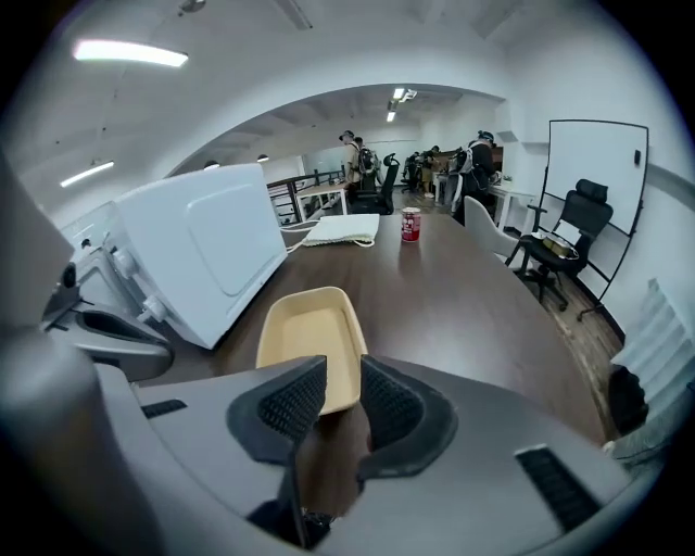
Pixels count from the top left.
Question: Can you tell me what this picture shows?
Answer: A gripper reaches over a dark brown table holding a beige tray, a red can, a folded white cloth and a white appliance, with people and office chairs in the room beyond.

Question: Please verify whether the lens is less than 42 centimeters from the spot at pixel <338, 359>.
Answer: yes

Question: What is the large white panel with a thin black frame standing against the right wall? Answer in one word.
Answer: Whiteboard

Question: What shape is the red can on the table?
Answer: It is a cylinder.

